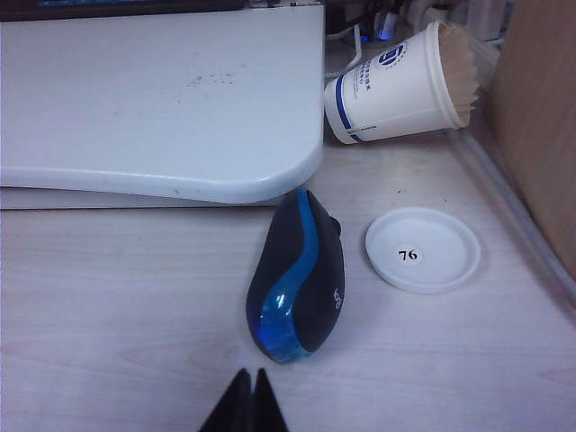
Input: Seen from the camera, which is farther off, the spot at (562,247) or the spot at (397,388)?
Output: The spot at (562,247).
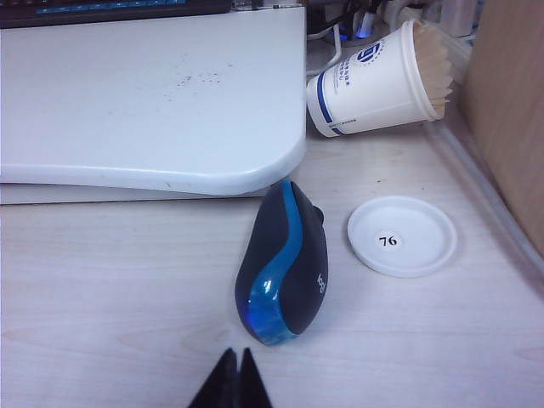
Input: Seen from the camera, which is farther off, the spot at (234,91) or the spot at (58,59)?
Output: The spot at (58,59).
